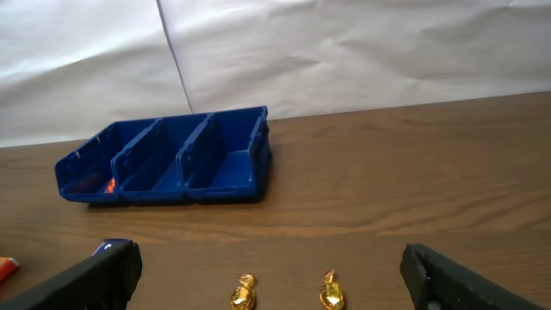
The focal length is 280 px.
Measured from the camera, the tray at (164, 159) is 19.2in away.
The camera is separated from the surface at (302, 164) by 17.9in.
The scene depth at the surface at (68, 222) is 16.3in.
As far as I can tell, the surface at (129, 50) is 22.4in from the camera.
In the real scene, the surface at (47, 232) and the tray at (164, 159) are separated by 7.5in, point to point.
Looking through the camera, the surface at (119, 239) is about 14.3in away.
